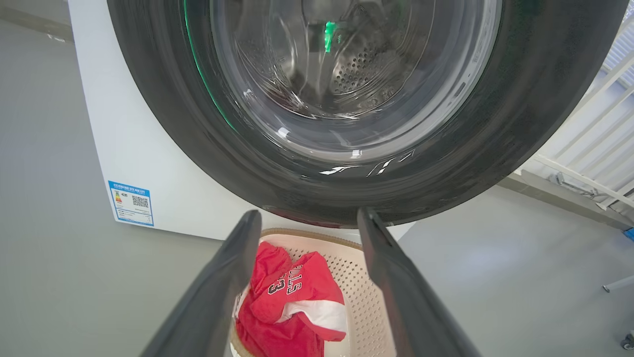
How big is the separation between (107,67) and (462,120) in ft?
1.41

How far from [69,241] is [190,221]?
0.20 metres

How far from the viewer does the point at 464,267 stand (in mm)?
736

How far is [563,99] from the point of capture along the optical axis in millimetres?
232

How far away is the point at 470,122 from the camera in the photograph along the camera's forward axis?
0.29 meters

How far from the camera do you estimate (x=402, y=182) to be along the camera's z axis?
0.33 m

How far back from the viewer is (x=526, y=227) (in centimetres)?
109.4

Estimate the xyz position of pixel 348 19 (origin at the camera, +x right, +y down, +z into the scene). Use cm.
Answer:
(4.0, -18.5, 28.5)

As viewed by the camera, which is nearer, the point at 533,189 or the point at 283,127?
the point at 283,127

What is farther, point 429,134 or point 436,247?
point 436,247

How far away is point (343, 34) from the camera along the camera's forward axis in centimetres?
29.7

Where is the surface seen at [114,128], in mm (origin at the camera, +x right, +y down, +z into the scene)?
(-277, -61, 322)

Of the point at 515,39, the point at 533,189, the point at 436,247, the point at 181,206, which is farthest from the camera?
the point at 533,189

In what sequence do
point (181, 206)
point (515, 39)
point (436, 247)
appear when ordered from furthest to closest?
point (436, 247), point (181, 206), point (515, 39)

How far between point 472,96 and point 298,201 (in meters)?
0.26

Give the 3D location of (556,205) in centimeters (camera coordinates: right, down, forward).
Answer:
(138.1, 18.7, 132.3)

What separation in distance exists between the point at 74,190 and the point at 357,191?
1.861 ft

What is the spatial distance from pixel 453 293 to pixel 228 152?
0.68m

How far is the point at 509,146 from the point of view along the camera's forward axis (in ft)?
0.92

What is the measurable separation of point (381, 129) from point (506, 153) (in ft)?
0.52

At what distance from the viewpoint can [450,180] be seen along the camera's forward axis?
0.31 metres

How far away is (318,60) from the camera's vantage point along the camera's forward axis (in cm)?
31.8
